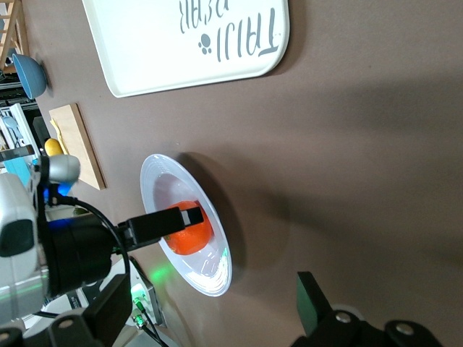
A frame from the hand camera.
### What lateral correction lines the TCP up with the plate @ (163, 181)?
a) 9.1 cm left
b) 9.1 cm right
a)

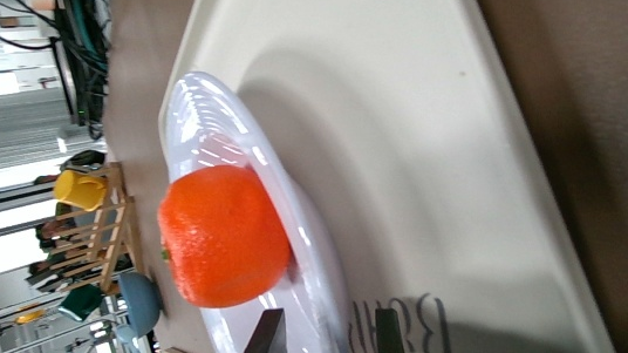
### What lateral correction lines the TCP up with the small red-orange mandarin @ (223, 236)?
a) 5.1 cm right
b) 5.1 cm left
b)

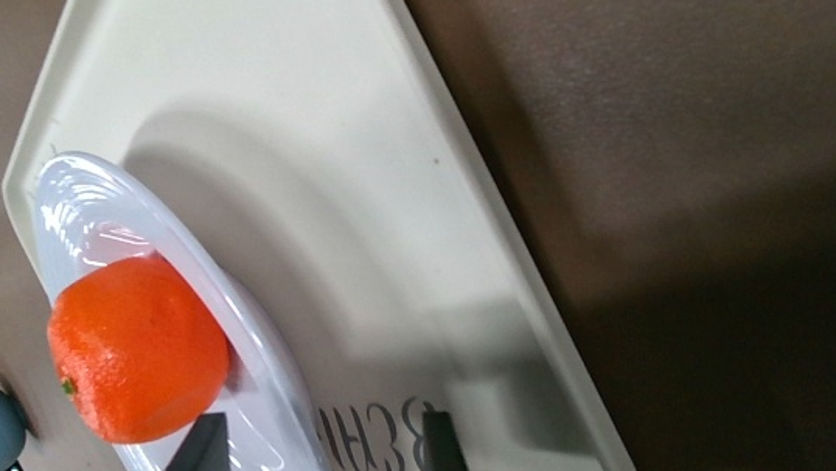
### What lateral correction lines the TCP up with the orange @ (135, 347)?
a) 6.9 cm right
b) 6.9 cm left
b)

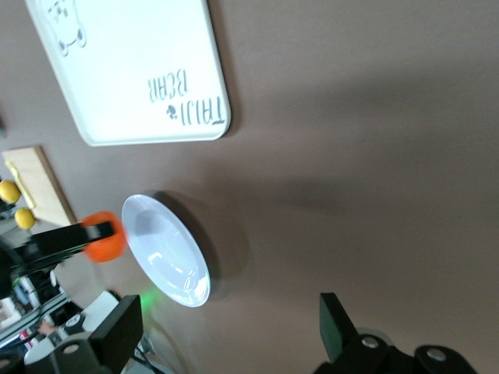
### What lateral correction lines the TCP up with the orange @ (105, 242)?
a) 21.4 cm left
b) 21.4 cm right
a)

